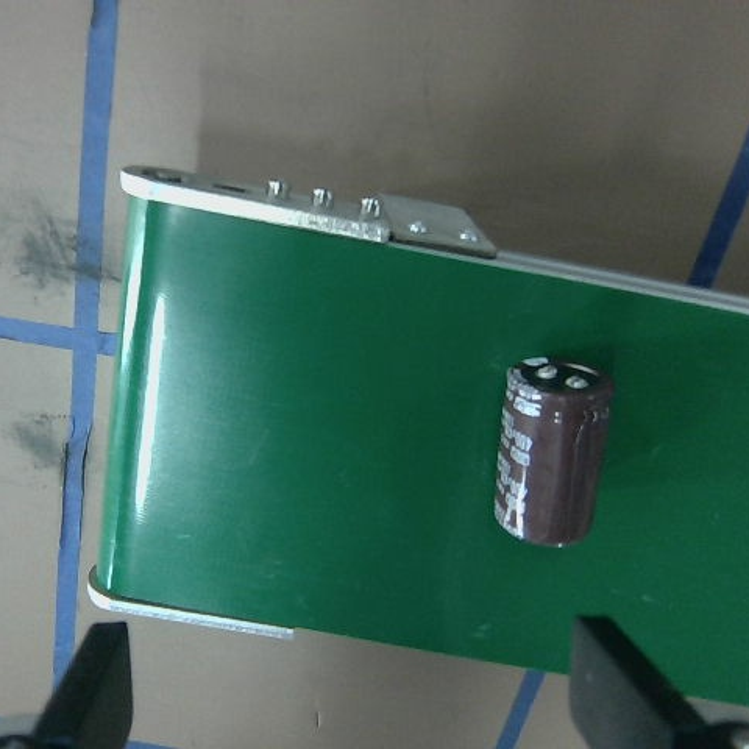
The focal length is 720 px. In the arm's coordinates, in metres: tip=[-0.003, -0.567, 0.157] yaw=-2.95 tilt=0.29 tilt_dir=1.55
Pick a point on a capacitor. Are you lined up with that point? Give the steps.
Capacitor: at (556, 404)
Where the gripper would land: (341, 446)
Offset right in the image: about 0.061 m
Offset up in the image: about 0.027 m
Image right, in the arm's axes = (cos(yaw), sin(yaw)) = (cos(-2.95), sin(-2.95)) = (-0.982, -0.190)
Image up, in the arm's axes = (-sin(yaw), cos(yaw)) = (0.190, -0.982)
Move = offset right * image right + offset up * image up = 0.061 * (-0.982, -0.190) + 0.027 * (0.190, -0.982) = (-0.055, -0.038) m
Goal = tip + move = (-0.003, -0.567) + (-0.055, -0.038) = (-0.058, -0.605) m
Distance to move = sqrt((-0.055)^2 + (-0.038)^2) = 0.067 m
Lined up (within 0.02 m)? 0.067 >= 0.02, so no
